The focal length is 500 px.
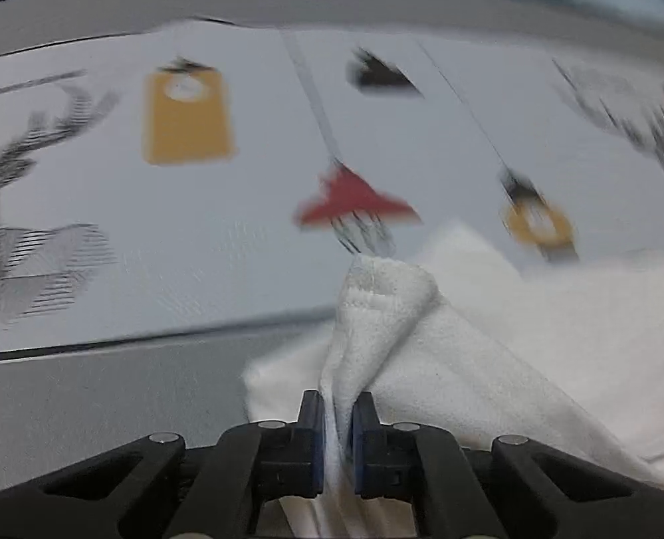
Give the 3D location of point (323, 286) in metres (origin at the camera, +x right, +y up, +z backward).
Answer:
(-0.005, -0.009, -0.272)

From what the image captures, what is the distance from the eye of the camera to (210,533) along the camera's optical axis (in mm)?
62

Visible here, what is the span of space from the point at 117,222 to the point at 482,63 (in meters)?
0.379

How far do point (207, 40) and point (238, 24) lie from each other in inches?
1.72

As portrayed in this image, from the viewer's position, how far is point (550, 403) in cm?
17.8

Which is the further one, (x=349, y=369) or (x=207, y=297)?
(x=207, y=297)

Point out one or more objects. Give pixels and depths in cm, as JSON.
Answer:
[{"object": "white garment", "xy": [585, 343], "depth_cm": 24.6}, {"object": "printed table mat", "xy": [195, 210], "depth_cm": 28.9}]

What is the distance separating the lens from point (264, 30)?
428mm

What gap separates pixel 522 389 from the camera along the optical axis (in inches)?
7.03

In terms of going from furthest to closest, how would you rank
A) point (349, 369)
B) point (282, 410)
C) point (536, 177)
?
1. point (536, 177)
2. point (282, 410)
3. point (349, 369)

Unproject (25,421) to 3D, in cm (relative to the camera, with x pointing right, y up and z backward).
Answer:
(-14.8, -7.2, -19.8)

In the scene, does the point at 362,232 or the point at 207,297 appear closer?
the point at 207,297

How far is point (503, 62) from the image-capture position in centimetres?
46.6

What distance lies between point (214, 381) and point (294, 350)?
42 millimetres

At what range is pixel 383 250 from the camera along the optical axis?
0.293 meters

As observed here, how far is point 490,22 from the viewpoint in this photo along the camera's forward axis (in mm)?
525

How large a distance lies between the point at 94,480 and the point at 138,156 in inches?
10.69

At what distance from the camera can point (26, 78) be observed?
1.135 feet
